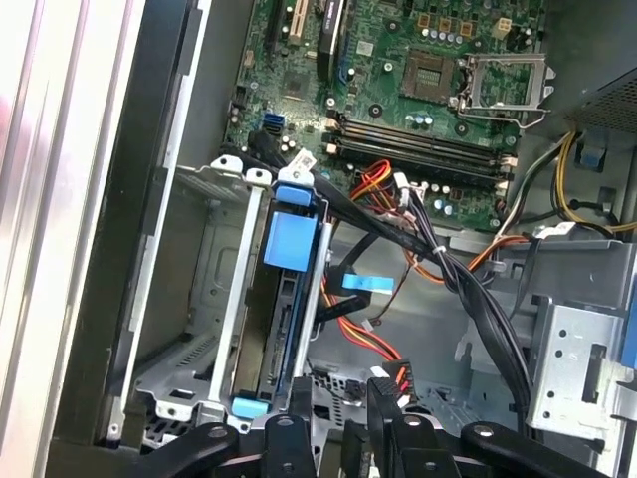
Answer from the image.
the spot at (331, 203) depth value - 26.5 cm
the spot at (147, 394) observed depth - 18.8 cm
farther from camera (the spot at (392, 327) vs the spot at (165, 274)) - The spot at (392, 327)
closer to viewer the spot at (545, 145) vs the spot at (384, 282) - The spot at (384, 282)
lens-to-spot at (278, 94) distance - 33.5 cm
